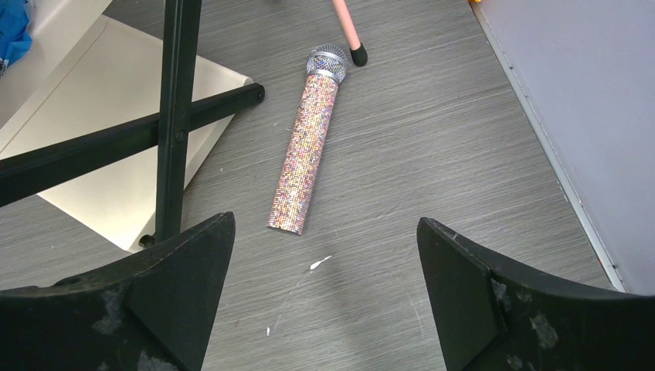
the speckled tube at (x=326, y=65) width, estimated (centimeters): 4
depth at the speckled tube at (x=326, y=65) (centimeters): 39
